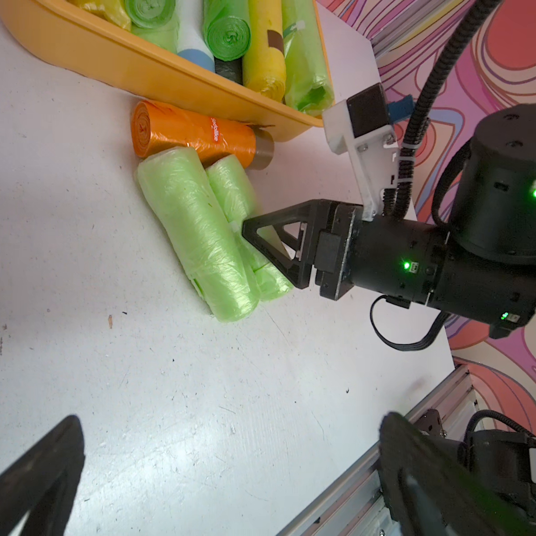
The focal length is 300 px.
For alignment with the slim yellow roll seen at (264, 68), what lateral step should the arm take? 0.035 m to the right or so.
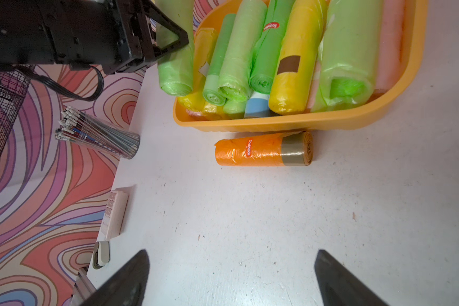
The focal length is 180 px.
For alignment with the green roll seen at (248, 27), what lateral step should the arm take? 0.023 m to the right or so.
